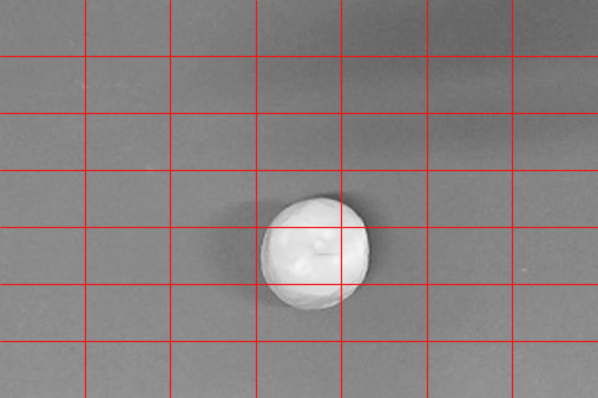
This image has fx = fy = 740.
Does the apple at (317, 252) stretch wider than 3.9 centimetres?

yes

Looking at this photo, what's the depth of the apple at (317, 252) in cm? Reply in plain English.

It's roughly 48.6 centimetres from the lens.

